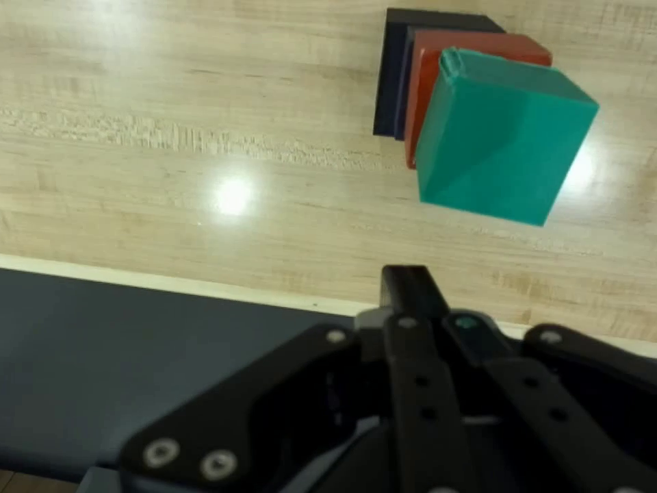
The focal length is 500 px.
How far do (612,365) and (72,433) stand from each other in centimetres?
258.2

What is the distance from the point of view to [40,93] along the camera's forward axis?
0.404 metres

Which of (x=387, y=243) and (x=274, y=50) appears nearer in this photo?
(x=274, y=50)

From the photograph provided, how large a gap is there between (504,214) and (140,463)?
14.1 centimetres

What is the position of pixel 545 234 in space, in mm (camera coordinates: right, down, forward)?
(177, -10, 413)

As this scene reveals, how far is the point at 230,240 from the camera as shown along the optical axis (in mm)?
457

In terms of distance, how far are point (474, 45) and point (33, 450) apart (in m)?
2.792

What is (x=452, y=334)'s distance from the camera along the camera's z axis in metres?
0.124

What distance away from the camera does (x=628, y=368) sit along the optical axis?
109 mm

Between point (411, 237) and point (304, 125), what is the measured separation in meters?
0.131

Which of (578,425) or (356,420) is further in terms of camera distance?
(356,420)

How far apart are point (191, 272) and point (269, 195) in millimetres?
120

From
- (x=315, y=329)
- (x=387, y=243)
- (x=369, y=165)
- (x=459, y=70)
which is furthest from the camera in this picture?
(x=387, y=243)

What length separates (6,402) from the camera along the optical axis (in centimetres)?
219.0

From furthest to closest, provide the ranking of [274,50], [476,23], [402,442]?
[274,50]
[476,23]
[402,442]

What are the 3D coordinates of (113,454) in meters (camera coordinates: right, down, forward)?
(-0.983, 0.953, 2.274)

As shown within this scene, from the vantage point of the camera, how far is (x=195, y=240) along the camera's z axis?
1.516 ft

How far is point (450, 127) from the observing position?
0.161 meters

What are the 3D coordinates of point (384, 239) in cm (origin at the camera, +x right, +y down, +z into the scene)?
(4.9, -0.6, 43.5)

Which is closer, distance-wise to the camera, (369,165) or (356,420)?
(356,420)

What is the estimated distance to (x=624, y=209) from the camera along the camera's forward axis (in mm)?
394

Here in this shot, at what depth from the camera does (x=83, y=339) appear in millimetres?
1910
